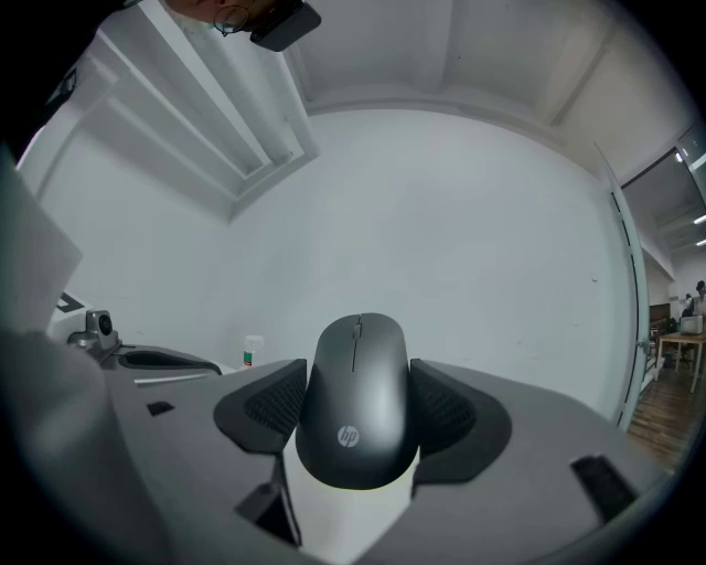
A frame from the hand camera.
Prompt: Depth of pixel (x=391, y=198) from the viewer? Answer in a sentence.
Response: The distance from the camera to pixel (x=391, y=198) is 0.721 m.

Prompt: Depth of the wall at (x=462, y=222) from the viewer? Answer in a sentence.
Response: The distance from the camera to the wall at (x=462, y=222) is 0.651 m.

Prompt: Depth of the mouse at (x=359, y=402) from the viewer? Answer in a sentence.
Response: The distance from the camera to the mouse at (x=359, y=402) is 0.067 m.

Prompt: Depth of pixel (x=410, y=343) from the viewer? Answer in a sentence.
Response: The distance from the camera to pixel (x=410, y=343) is 0.607 m.

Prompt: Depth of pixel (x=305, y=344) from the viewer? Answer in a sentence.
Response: The distance from the camera to pixel (x=305, y=344) is 0.669 m.

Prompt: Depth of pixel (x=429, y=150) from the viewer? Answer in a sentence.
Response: The distance from the camera to pixel (x=429, y=150) is 0.737 m.

